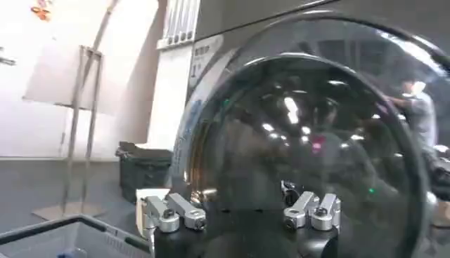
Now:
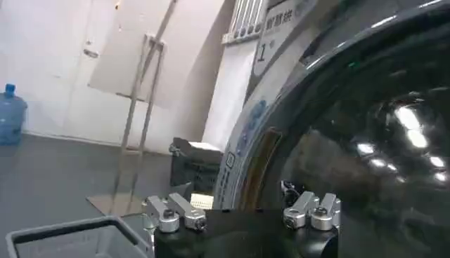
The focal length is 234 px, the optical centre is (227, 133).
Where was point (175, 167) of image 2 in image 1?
[124, 170]
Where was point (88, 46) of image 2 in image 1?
[1, 53]
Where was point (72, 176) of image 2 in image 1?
[6, 195]
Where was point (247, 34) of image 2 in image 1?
[180, 41]
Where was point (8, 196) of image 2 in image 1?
out of view
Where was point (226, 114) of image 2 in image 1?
[168, 115]
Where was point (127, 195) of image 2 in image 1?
[78, 204]
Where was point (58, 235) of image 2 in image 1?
[25, 238]
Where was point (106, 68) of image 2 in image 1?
[43, 79]
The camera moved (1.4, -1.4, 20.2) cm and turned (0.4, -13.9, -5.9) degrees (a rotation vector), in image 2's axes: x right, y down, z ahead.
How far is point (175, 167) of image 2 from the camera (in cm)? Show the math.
Same point in image 1: (124, 170)
Lens distortion: small
Corrected for the turn = (124, 170) rotated by (-0.4, 13.9, 5.9) degrees = (183, 162)
Parallax in x = 183 - 175 = 8 px, too small to triangulate
Depth ≈ 154.7 cm
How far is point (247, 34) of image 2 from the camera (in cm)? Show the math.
Same point in image 1: (180, 41)
Lens distortion: small
Corrected for the turn = (180, 41) rotated by (-0.4, 13.9, 5.9) degrees = (247, 43)
Parallax in y = 43 - 34 = 9 px, too small to triangulate
Depth ≈ 178.5 cm
